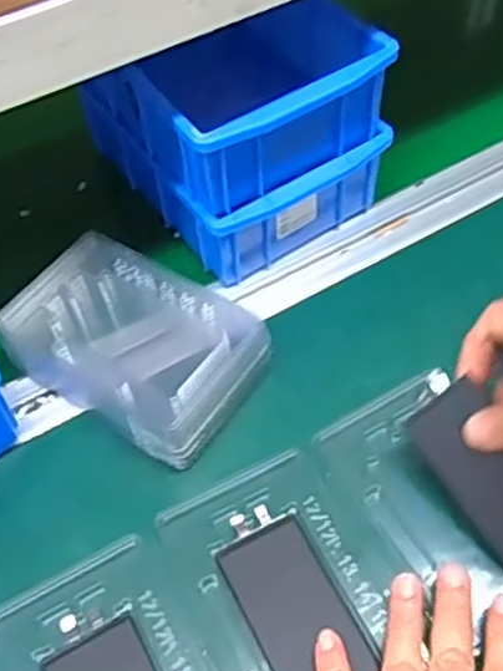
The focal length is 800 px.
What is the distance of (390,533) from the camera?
399 mm

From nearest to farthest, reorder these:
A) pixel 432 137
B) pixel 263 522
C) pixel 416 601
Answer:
pixel 416 601 < pixel 263 522 < pixel 432 137

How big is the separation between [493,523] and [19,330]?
26.8 cm

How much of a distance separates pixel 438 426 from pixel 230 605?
131 millimetres

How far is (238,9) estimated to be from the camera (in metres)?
0.366

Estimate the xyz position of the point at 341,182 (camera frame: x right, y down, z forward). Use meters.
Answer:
(0.056, -0.095, 0.494)

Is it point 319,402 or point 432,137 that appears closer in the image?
point 319,402

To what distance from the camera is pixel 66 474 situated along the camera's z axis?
1.396 feet

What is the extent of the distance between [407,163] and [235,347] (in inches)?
23.47

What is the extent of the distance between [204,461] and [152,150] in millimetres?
188

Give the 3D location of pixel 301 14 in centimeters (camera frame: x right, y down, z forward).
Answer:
(3.1, -19.6, 48.1)

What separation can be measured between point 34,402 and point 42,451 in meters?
0.040

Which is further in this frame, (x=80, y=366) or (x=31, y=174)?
(x=31, y=174)

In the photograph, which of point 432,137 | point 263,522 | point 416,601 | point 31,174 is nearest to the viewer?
point 416,601

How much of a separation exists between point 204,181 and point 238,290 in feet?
0.288

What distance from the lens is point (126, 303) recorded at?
1.575 ft

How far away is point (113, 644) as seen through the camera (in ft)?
1.219

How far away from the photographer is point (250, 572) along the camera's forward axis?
1.270 ft

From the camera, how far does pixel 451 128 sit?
0.920 metres

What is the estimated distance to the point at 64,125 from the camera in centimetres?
55.1

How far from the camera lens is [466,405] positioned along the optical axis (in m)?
0.389

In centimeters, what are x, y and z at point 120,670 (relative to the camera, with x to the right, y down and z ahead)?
(-5.9, 15.0, 36.5)

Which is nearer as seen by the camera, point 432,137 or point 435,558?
point 435,558
